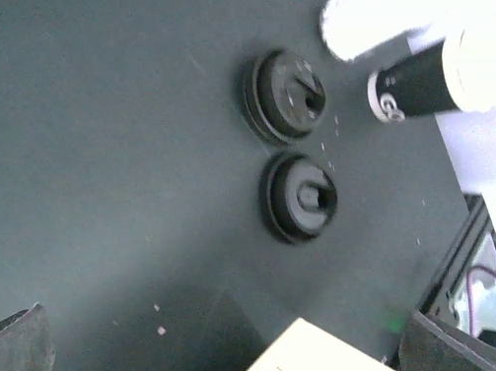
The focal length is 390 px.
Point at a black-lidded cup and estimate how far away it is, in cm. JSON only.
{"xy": [411, 89], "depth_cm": 41.9}
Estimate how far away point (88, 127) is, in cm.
25.9
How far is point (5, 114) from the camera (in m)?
0.230
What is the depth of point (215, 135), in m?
0.323
